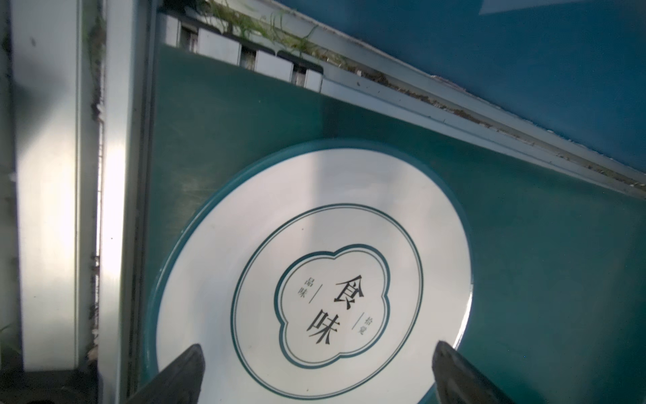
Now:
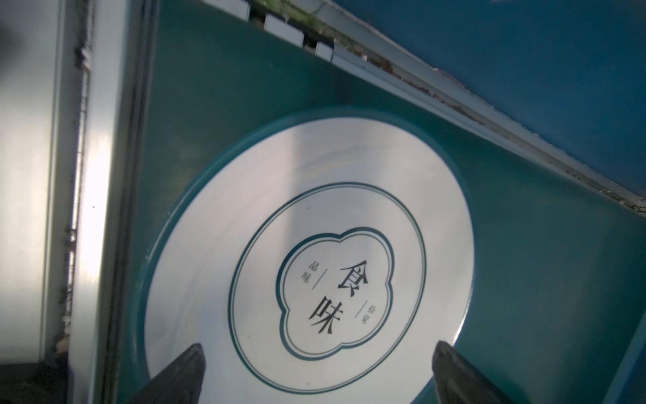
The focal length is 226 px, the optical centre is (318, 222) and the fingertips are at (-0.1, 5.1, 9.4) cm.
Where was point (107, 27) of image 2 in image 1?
[116, 84]
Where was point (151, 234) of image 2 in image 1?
[162, 257]
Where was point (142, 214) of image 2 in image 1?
[153, 241]
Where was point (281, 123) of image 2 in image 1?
[275, 156]
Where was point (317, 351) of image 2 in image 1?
[316, 360]
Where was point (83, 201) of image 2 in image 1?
[103, 233]
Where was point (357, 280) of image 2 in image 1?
[352, 293]
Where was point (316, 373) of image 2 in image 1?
[316, 381]
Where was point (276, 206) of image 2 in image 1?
[271, 229]
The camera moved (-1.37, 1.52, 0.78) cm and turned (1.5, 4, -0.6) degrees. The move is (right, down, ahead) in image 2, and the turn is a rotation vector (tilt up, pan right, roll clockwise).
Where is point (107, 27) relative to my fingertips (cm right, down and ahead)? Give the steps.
Match in image 1: (116, 84)
Lens distortion: small
With the camera's turn undone = (116, 84) rotated by (-1.5, -4, 0.6) degrees = (91, 81)
Parallax in y = 81 − 27 = 54 px
Pixels from centre = 81 − 222 = -141 px
Depth = (focal length × move down − pixels from centre × move ahead) / parallax = (226 × 1.52 − (-141) × 0.78) / 54 = (343.52 − (-109.98)) / 54 = 453.5 / 54 = 8.4 cm
Right of the camera ≈ -7.8 cm
Down from the camera ≈ -6.8 cm
From the fingertips = (right, down, depth) − fingertips = (-7.8, -6.8, 8.4) − (-0.1, 5.1, 9.4) = (-7.7, -11.9, -1.0) cm
Would closing now pinch that exact spot? no
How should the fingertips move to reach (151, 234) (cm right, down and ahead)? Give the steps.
Match in image 1: (162, 257)
Lens distortion: small
With the camera's turn undone = (162, 257) rotated by (-1.5, -4, 0.6) degrees = (136, 263)
Parallax in y = 263 − 234 = 29 px
Pixels from centre = 263 − 222 = 41 px
Depth = (focal length × move down − pixels from centre × move ahead) / parallax = (226 × 1.52 − 41 × 0.78) / 29 = (343.52 − 31.98) / 29 = 311.54 / 29 = 10.7 cm
Right of the camera = (x − centre x) × depth / focal length = (151 − 318) × 10.7 / 226 = -7.9 cm
Down from the camera = (y − centre y) × depth / focal length = (234 − 222) × 10.7 / 226 = 0.6 cm
From the fingertips = (right, down, depth) − fingertips = (-7.9, 0.6, 10.7) − (-0.1, 5.1, 9.4) = (-7.8, -4.5, 1.3) cm
Would closing now pinch that exact spot? no
